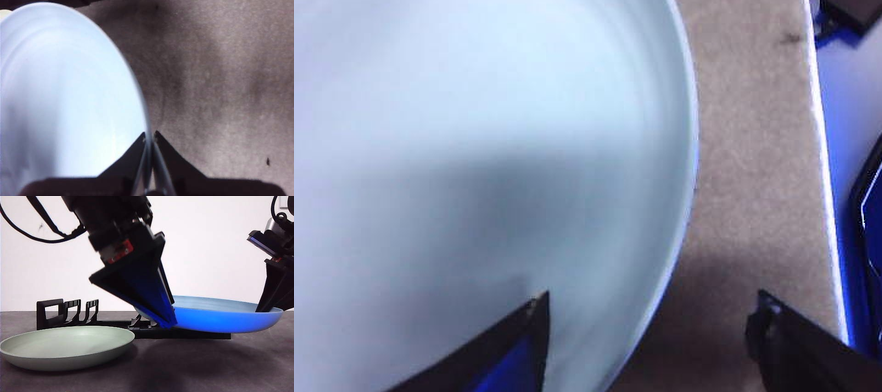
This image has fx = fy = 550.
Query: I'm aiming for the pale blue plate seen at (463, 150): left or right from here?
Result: Left.
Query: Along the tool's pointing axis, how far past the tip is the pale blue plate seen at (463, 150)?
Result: Roughly 2.9 inches.
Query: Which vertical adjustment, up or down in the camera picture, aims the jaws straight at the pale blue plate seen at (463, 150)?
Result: Up.
